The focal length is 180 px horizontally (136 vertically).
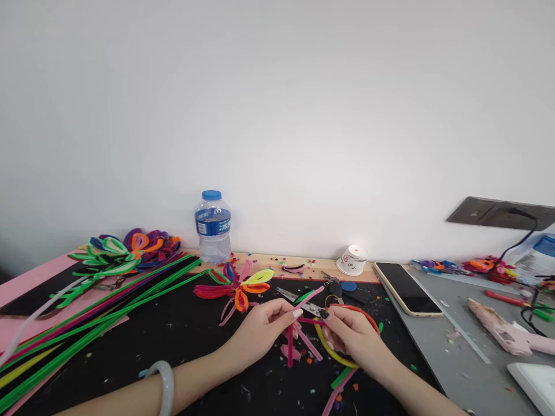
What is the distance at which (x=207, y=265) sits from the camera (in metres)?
0.444

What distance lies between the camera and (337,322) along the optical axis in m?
0.245

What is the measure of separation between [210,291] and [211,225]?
6.44 inches

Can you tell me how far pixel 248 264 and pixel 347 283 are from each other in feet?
0.732

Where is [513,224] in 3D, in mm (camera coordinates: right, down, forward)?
(566, 55, 358)

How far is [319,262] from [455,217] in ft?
1.156

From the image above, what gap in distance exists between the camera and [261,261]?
1.525ft

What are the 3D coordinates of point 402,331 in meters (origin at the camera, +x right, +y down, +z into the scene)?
(0.229, 0.302, 0.303)

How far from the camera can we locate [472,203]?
332 mm

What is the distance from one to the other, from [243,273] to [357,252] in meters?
0.269

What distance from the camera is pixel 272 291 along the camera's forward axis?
14.67 inches

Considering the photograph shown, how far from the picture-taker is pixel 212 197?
1.149 feet

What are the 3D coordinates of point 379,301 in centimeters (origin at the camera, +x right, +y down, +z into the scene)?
(21.5, 26.5, 35.6)

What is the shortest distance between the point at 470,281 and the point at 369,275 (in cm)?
26.2

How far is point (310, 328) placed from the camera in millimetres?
306

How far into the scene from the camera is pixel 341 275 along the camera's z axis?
42.3cm

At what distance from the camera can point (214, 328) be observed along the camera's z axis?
0.312 m

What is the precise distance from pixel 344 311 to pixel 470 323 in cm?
28.2
